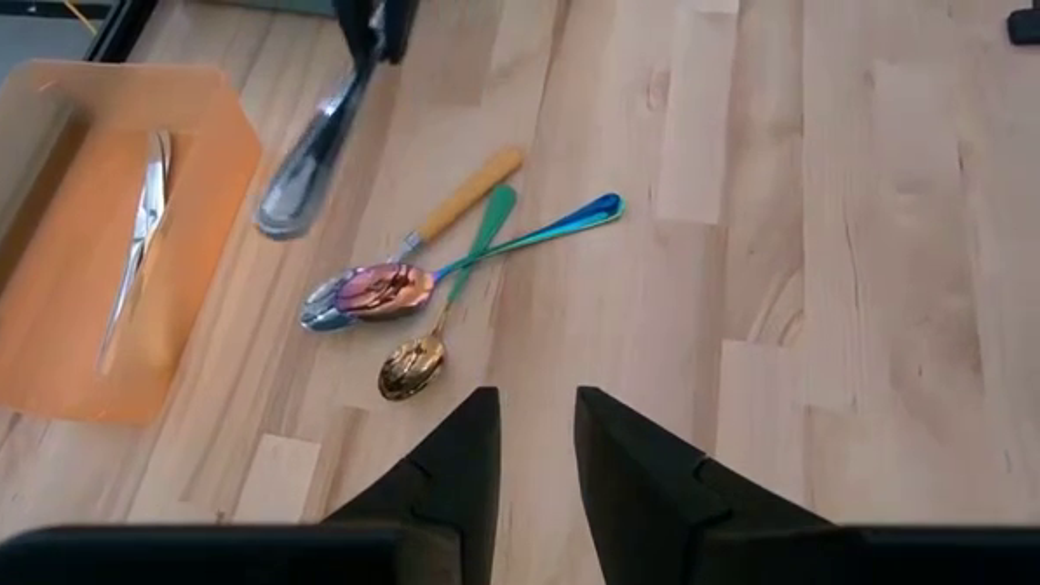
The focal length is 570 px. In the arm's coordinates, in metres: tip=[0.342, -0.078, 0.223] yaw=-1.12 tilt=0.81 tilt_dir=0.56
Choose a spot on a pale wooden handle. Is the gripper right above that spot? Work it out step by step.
Pale wooden handle: at (504, 164)
Going straight down, the gripper lands at: (554, 533)
Gap right in the picture ≈ -0.023 m
Gap up in the picture ≈ 0.249 m
Picture right, in the arm's axes = (cos(yaw), sin(yaw)) = (cos(-1.12), sin(-1.12)) = (0.436, -0.900)
Picture up, in the arm's axes = (-sin(yaw), cos(yaw)) = (0.900, 0.436)
Move = gap right × picture right + gap up × picture up = -0.023 × (0.436, -0.900) + 0.249 × (0.900, 0.436) = (0.214, 0.129) m
New position = tip + move = (0.342, -0.078) + (0.214, 0.129) = (0.556, 0.051) m
Distance to move = √(0.214² + 0.129²) = 0.250 m
Lined up (within 0.02 m)? 0.250 ≥ 0.02, so no
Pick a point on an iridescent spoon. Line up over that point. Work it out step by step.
Iridescent spoon: at (387, 289)
Going straight down, the gripper lands at: (554, 533)
Gap right in the picture ≈ -0.098 m
Gap up in the picture ≈ 0.145 m
Picture right, in the arm's axes = (cos(yaw), sin(yaw)) = (cos(-1.12), sin(-1.12)) = (0.436, -0.900)
Picture up, in the arm's axes = (-sin(yaw), cos(yaw)) = (0.900, 0.436)
Move = gap right × picture right + gap up × picture up = -0.098 × (0.436, -0.900) + 0.145 × (0.900, 0.436) = (0.088, 0.151) m
New position = tip + move = (0.342, -0.078) + (0.088, 0.151) = (0.430, 0.073) m
Distance to move = √(0.088² + 0.151²) = 0.175 m
Lined up already (within 0.02 m)? 0.175 ≥ 0.02, so no
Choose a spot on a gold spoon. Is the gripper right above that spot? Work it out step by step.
Gold spoon: at (410, 368)
Going straight down, the gripper lands at: (554, 533)
Gap right in the picture ≈ -0.081 m
Gap up in the picture ≈ 0.094 m
Picture right, in the arm's axes = (cos(yaw), sin(yaw)) = (cos(-1.12), sin(-1.12)) = (0.436, -0.900)
Picture up, in the arm's axes = (-sin(yaw), cos(yaw)) = (0.900, 0.436)
Move = gap right × picture right + gap up × picture up = -0.081 × (0.436, -0.900) + 0.094 × (0.900, 0.436) = (0.049, 0.114) m
New position = tip + move = (0.342, -0.078) + (0.049, 0.114) = (0.391, 0.036) m
Distance to move = √(0.049² + 0.114²) = 0.124 m
Lined up (within 0.02 m)? 0.124 ≥ 0.02, so no
